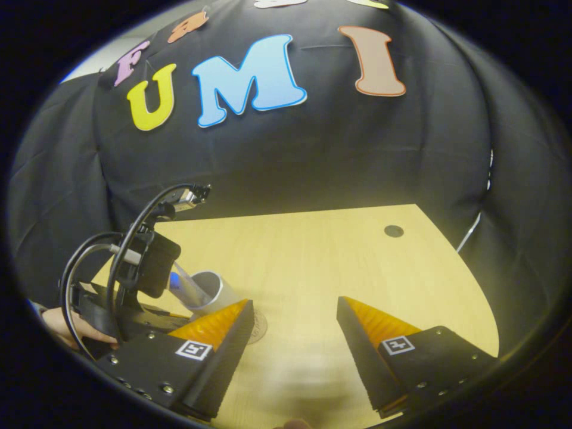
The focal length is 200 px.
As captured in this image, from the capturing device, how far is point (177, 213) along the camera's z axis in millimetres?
710

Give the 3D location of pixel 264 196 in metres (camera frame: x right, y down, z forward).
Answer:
(-0.070, -0.067, 0.613)

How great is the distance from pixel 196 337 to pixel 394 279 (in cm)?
37.7

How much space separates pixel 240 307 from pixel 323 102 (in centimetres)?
51.3

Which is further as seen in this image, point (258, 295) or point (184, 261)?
point (184, 261)

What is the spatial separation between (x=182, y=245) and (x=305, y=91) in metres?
0.636

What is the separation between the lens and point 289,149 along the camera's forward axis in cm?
51.0

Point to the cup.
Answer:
(214,292)

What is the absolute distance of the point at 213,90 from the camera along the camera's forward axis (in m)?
0.435

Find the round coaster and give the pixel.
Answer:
(257,326)

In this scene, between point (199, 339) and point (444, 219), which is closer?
point (199, 339)

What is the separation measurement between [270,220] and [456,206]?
674 millimetres

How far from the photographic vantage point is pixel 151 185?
660mm

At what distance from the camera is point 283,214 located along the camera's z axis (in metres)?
0.642

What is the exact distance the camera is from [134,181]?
2.156ft

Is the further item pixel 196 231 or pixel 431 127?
pixel 196 231

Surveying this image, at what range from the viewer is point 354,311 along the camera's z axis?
0.363 ft

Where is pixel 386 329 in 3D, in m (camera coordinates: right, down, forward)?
(0.059, 0.076, 0.081)

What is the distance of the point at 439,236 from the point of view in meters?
0.397
